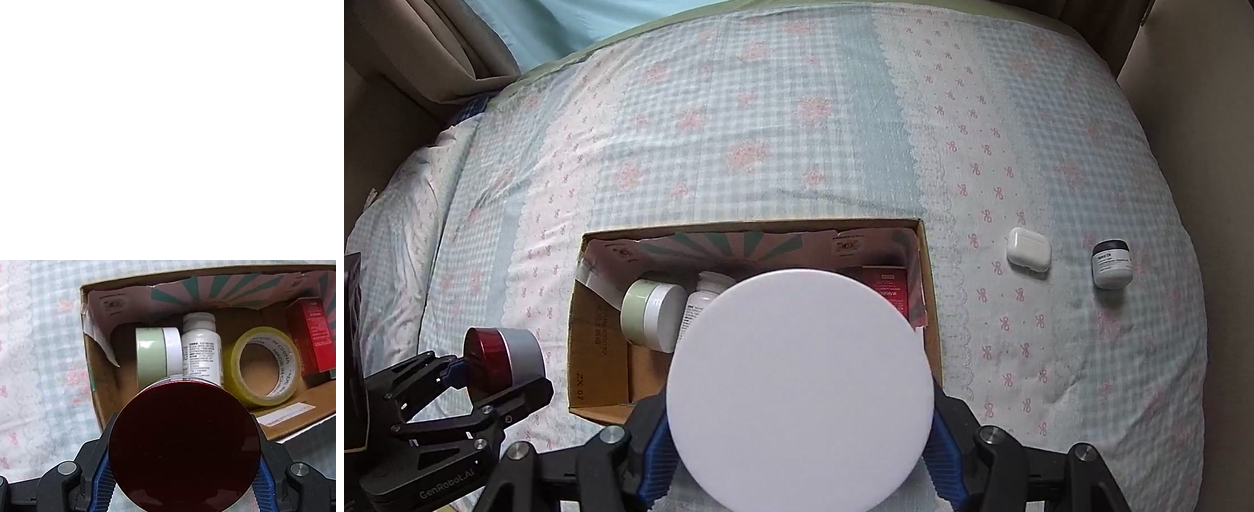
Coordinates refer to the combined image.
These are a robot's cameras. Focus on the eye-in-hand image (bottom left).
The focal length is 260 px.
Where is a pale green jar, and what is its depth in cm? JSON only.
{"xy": [152, 350], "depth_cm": 25.7}
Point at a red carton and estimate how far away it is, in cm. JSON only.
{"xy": [315, 336], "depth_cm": 32.6}
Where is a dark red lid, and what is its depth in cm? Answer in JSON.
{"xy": [184, 450], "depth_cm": 8.7}
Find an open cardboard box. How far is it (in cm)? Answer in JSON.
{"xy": [323, 420], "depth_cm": 23.7}
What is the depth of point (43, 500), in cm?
5.9
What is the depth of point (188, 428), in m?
0.088
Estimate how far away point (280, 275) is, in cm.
27.5
